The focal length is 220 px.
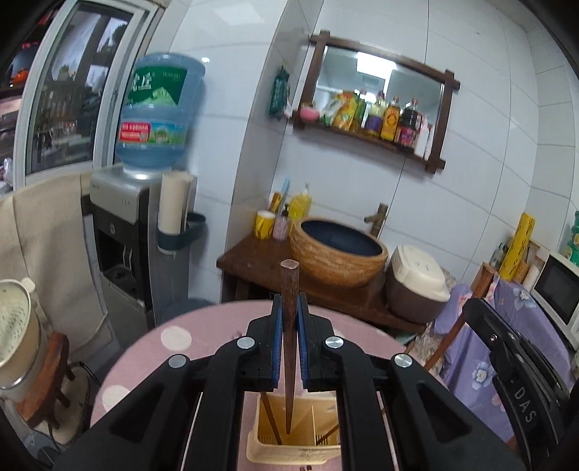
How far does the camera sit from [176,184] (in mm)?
521

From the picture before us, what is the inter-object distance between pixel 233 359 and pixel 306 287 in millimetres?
664

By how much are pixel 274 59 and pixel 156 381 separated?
34.19 inches

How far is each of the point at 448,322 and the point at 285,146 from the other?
102.5cm

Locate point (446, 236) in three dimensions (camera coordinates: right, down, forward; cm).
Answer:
(80.8, -3.7, 94.1)

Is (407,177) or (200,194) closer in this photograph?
(200,194)

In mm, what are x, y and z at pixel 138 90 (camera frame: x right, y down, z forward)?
(-439, -442, 412)

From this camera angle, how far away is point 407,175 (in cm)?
90.6

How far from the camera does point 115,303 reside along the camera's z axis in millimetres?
685

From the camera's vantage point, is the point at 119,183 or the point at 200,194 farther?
the point at 200,194

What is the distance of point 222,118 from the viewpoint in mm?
638

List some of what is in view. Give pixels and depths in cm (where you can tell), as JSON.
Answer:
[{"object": "pink table", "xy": [203, 326], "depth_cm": 45.7}, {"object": "cream holder", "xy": [293, 449]}, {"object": "dark chopstick", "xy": [288, 348], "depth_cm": 11.4}]

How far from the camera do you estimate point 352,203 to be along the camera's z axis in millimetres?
1020

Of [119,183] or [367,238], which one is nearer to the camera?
[119,183]

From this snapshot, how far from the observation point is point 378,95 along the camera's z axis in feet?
2.487

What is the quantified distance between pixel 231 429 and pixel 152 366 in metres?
0.415

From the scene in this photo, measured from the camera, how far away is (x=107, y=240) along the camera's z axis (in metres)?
0.623

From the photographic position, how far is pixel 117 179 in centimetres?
50.3
